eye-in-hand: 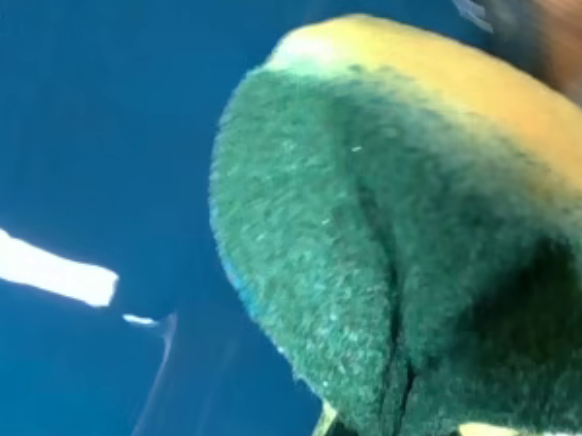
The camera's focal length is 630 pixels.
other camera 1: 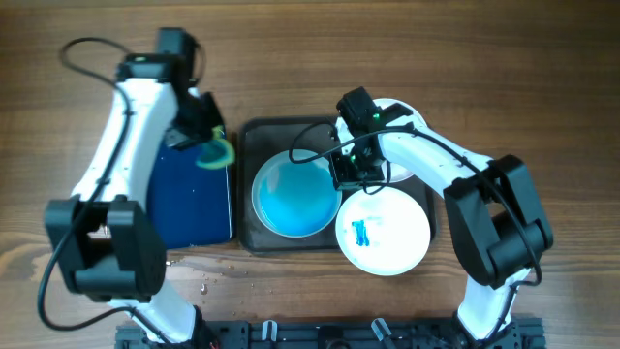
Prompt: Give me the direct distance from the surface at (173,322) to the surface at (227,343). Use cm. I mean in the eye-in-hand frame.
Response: 2.0 cm

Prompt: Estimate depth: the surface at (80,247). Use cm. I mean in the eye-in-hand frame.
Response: 21.5 cm

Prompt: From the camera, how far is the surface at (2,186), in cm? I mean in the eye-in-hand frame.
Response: 20.9 cm

